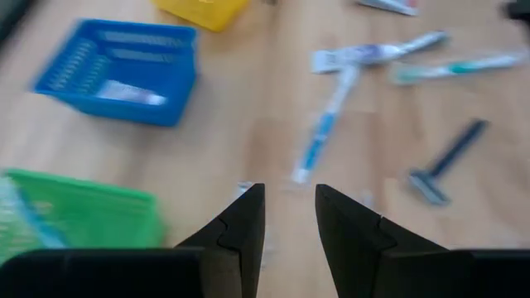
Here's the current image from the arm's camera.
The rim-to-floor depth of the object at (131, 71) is 5.2cm.
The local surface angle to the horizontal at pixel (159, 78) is 2 deg.
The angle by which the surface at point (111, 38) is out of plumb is 8 deg.
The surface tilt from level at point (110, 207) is 79 deg.
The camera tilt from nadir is 27 deg.
